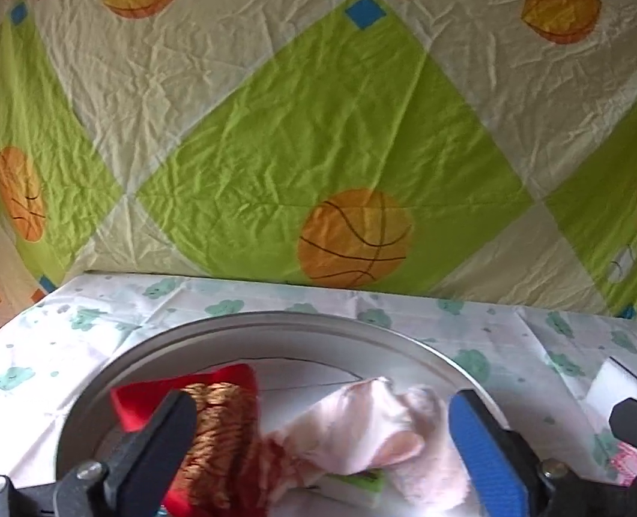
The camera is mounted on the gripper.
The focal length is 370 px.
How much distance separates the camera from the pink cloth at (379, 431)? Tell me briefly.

Looks like 192 mm.

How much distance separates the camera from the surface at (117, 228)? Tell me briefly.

Looks like 484 mm.

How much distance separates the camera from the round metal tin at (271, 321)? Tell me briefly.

Looks like 311 mm.

